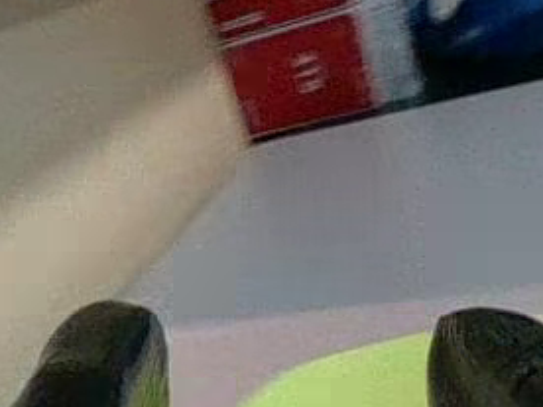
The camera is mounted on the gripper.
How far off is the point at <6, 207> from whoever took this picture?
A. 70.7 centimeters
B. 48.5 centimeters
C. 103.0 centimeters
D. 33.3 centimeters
B
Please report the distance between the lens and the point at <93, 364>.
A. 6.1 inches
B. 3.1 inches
B
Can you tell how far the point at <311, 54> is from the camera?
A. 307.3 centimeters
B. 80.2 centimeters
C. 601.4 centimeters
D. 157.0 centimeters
B
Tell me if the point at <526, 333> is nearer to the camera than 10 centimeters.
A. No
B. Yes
B
